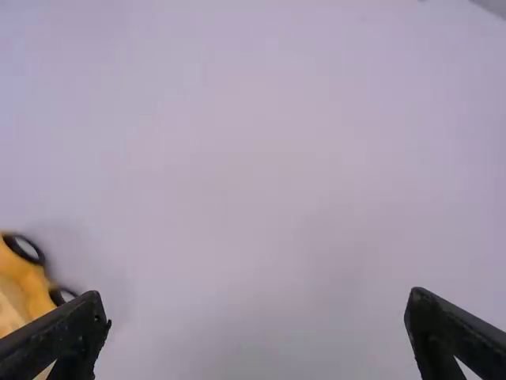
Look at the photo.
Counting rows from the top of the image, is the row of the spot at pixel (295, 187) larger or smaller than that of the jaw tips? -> smaller
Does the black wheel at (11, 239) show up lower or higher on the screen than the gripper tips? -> higher
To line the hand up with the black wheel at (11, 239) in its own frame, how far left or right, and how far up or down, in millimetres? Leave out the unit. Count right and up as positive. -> (-148, -33)
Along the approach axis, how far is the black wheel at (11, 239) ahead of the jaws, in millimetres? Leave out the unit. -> 84
